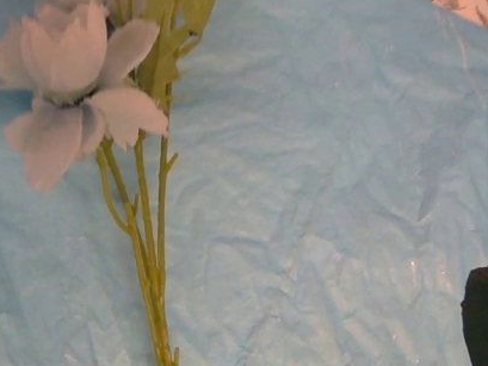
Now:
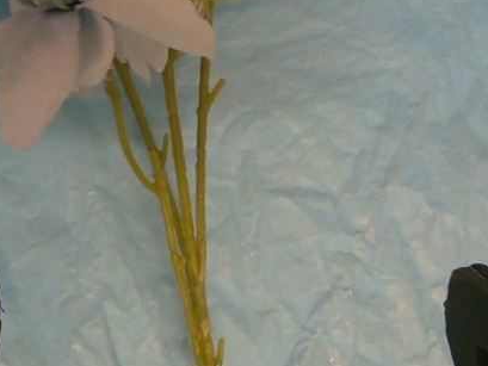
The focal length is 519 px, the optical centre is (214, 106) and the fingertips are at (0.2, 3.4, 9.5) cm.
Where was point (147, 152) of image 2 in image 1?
[123, 205]
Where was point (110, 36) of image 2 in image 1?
[102, 121]
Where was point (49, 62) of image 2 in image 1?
[62, 138]
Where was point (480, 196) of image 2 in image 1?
[379, 245]
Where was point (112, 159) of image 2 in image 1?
[98, 213]
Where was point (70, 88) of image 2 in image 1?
[76, 155]
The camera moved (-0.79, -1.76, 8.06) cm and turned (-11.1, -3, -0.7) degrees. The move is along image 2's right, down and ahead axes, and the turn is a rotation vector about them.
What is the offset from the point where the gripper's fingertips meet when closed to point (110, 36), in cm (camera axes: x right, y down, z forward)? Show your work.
Same point in image 1: (102, 121)
Lens distortion: small
Corrected for the turn = (102, 121) rotated by (11.1, 3, 0.7) degrees = (129, 19)
Disparity in x = 129 - 110 = 19 px
Pixels from centre = 129 - 214 = -85 px
Depth = (focal length * move right - pixels from centre * move ahead) / disparity = (519 * (-0.79) - (-85) * 8.06) / 19 = (-410.01 - (-685.1)) / 19 = 275.09 / 19 = 14.5 cm
Right of the camera = (x - centre x) * depth / focal length = (110 - 214) * 14.5 / 519 = -2.9 cm
Down from the camera = (y - centre y) * depth / focal length = (36 - 106) * 14.5 / 519 = -2.0 cm
From the fingertips = (right, down, depth) - fingertips = (-2.9, -2.0, 14.5) - (0.2, 3.4, 9.5) = (-3.1, -5.4, 5.0) cm
Would the fingertips close on that exact spot? no
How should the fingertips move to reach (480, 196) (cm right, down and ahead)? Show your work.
Same point in image 1: (379, 245)
Lens distortion: small
Corrected for the turn = (379, 245) rotated by (11.1, 3, 0.7) degrees = (402, 145)
Disparity in x = 402 - 480 = -78 px
Pixels from centre = 402 - 214 = 188 px
Depth = (focal length * move right - pixels from centre * move ahead) / disparity = (519 * (-0.79) - 188 * 8.06) / (-78) = (-410.01 - 1515.28) / (-78) = -1925.29 / (-78) = 24.7 cm
Right of the camera = (x - centre x) * depth / focal length = (480 - 214) * 24.7 / 519 = 12.7 cm
Down from the camera = (y - centre y) * depth / focal length = (196 - 106) * 24.7 / 519 = 4.3 cm
From the fingertips = (right, down, depth) - fingertips = (12.7, 4.3, 24.7) - (0.2, 3.4, 9.5) = (12.5, 0.9, 15.2) cm
Would the fingertips close on that exact spot? no
